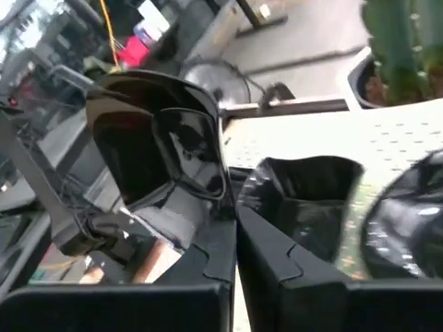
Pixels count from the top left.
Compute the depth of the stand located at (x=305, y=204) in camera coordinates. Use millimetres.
234 millimetres
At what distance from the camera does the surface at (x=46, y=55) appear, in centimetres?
311.7 centimetres
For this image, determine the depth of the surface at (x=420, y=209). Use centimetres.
16.1 centimetres
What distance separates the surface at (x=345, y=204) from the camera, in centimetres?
20.6 centimetres
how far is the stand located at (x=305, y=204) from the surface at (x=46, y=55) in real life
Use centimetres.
369.3 centimetres
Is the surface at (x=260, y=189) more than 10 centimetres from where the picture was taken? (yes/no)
yes
